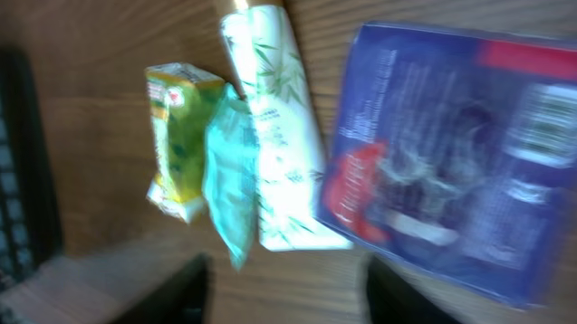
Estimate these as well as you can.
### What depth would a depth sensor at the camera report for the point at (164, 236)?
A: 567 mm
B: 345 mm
B

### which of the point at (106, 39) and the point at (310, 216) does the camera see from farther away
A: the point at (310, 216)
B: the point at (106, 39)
B

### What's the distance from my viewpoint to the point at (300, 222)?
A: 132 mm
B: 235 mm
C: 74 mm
B

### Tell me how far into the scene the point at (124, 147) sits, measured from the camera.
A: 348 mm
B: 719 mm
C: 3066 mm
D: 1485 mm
A

